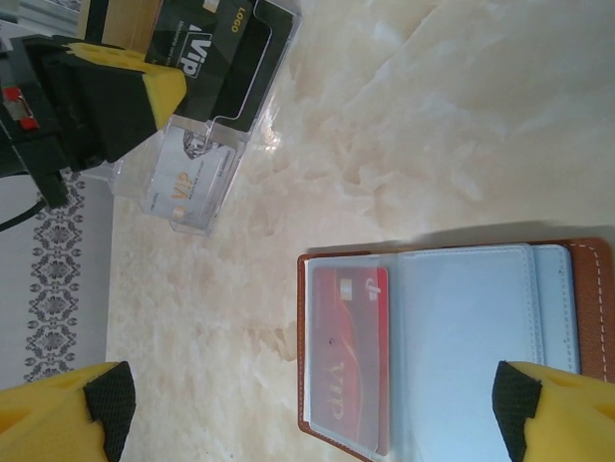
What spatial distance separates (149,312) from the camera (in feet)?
1.57

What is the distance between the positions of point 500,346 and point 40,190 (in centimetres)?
22.6

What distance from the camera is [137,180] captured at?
336mm

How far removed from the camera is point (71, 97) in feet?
0.68

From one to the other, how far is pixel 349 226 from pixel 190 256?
22.2cm

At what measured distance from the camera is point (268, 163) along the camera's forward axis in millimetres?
285

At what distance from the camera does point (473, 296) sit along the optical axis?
0.15 metres

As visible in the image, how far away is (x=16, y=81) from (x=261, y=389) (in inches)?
8.95

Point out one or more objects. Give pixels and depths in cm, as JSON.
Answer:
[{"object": "red card", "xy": [350, 359], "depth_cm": 19.6}]

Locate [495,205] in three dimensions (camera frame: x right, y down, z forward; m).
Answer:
(0.074, -0.010, 0.153)

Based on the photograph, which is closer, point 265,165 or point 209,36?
point 209,36

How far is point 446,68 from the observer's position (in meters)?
0.17

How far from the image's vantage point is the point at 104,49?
0.24 m

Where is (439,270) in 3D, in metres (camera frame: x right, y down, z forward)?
(0.054, 0.016, 0.161)

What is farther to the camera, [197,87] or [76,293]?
[76,293]

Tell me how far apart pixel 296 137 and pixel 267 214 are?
5.8 centimetres

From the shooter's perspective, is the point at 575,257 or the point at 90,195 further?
the point at 90,195

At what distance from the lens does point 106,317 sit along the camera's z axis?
0.70 meters
